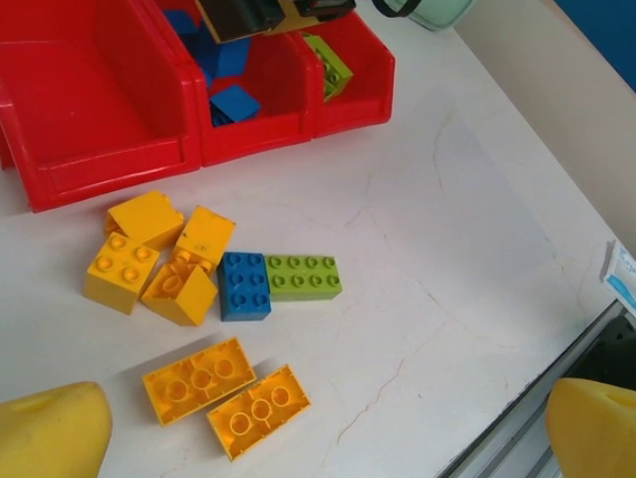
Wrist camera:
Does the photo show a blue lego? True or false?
true
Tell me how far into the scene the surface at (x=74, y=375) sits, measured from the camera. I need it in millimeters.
256 millimeters or so.
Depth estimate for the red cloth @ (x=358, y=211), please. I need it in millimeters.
There isn't a red cloth in this view.
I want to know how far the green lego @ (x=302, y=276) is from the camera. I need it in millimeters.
Its depth is about 343 millimeters.
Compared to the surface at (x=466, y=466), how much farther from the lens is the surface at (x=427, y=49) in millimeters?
by 342 millimeters
